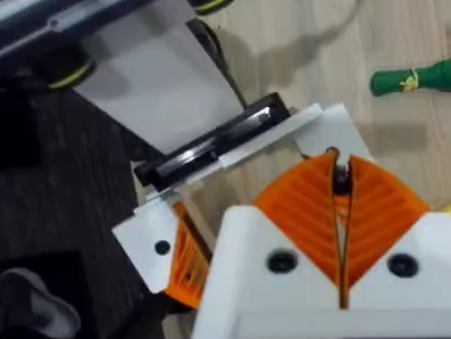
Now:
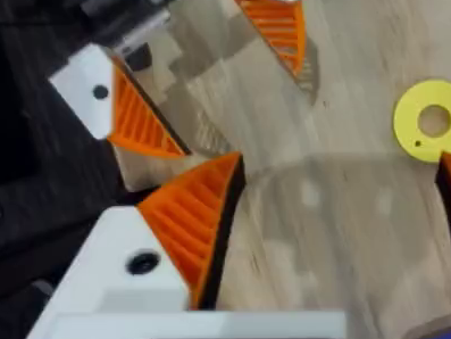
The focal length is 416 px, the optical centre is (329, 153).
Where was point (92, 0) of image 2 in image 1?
[167, 164]
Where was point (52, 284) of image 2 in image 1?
hidden
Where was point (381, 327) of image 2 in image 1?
out of view
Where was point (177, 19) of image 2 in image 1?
hidden
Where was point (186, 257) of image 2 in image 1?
on the gripper
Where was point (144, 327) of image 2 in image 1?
on the gripper
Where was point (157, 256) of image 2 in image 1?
on the gripper
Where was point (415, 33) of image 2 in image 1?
out of view
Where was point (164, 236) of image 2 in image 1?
on the gripper
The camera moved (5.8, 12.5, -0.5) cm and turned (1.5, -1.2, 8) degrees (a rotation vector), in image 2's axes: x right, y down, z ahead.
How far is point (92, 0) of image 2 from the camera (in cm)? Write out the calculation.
Match in image 1: (167, 164)
Lens distortion: small
With the camera's turn undone = (167, 164) rotated by (-1.5, 1.2, -8) degrees = (180, 196)
Disparity in y = 196 - 0 = 196 px
Pixels from centre = 196 - 153 = 43 px
Depth = (focal length * move down - pixels from centre * move ahead) / disparity = (416 * 12.5 - 43 * (-0.5)) / 196 = (5200 - (-21.5)) / 196 = 5221.5 / 196 = 26.6 cm
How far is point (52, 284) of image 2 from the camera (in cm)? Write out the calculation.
Match in image 1: hidden, so can't triangulate
Estimated depth: about 125.2 cm
